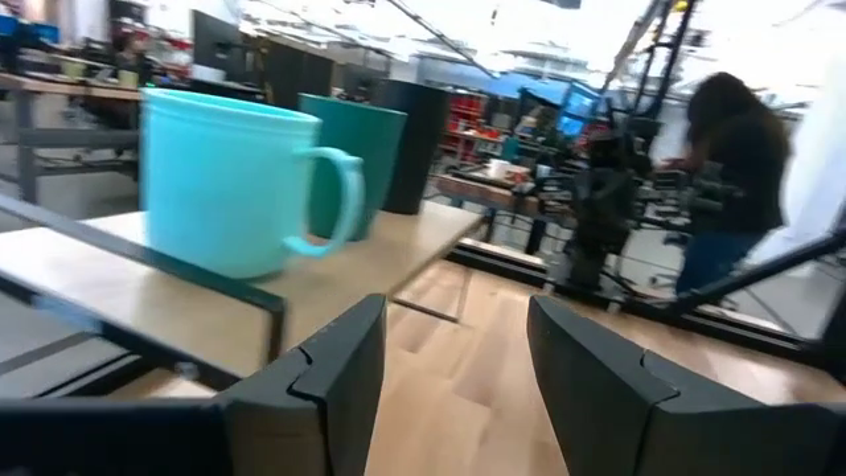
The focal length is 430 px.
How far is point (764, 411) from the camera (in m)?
0.04
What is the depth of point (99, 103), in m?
3.38
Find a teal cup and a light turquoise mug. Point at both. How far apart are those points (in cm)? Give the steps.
Teal cup: pixel (362, 127), depth: about 29.5 cm
Light turquoise mug: pixel (230, 154), depth: about 20.3 cm
Difference in the image plane: about 6.2 cm
Depth difference = 29.5 - 20.3 = 9.2 cm
Total distance = sqrt(difference in the image plane^2 + depth difference^2) = sqrt(6.2^2 + 9.2^2) = 11.1 cm
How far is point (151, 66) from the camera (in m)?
3.54
